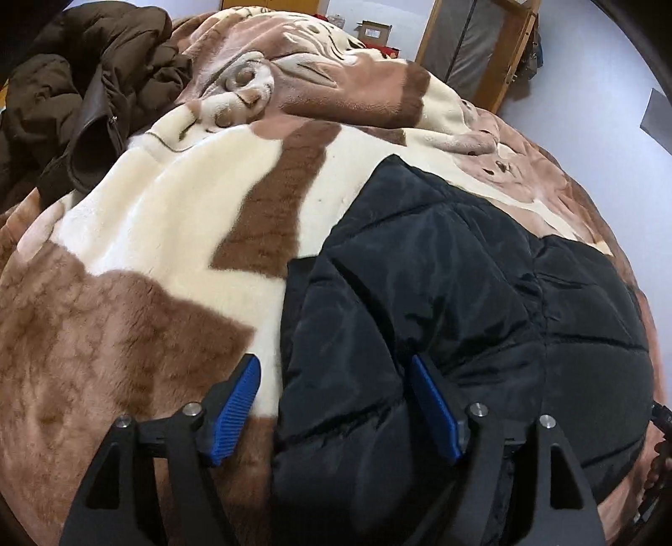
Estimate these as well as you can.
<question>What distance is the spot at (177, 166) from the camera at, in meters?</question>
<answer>0.227 m, roughly.</answer>
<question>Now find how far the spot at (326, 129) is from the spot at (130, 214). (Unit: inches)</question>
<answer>Close to 12.2 in.</answer>
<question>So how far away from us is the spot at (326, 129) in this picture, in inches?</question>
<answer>The depth is 14.0 in.</answer>
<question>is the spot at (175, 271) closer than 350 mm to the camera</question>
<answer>yes</answer>
